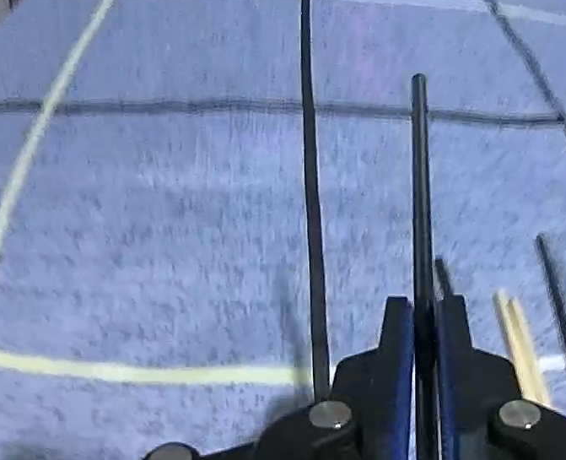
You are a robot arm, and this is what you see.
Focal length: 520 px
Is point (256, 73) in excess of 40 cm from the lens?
No
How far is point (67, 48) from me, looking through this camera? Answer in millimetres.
332 mm
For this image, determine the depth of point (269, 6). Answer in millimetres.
371 mm
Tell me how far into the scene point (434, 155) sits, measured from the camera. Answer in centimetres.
27.8 cm
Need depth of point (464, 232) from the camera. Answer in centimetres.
24.7 cm
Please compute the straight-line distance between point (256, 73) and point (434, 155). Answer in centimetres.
12.4 cm
